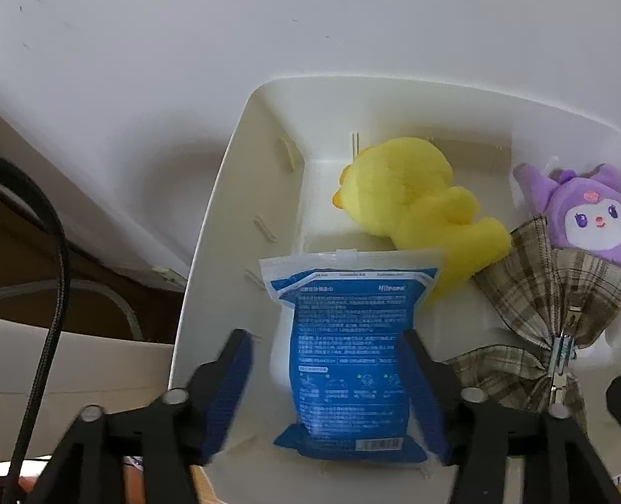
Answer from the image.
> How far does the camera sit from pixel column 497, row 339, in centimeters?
It's 16.2 centimeters away.
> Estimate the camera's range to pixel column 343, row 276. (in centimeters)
Close to 14.3 centimeters.
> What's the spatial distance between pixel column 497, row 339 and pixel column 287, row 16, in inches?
I'd say 9.8 inches.
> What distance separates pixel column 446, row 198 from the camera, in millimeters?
It's roughly 160 millimeters from the lens.
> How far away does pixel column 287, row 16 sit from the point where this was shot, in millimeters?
Its depth is about 156 millimeters.
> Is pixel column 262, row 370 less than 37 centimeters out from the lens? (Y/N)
Y
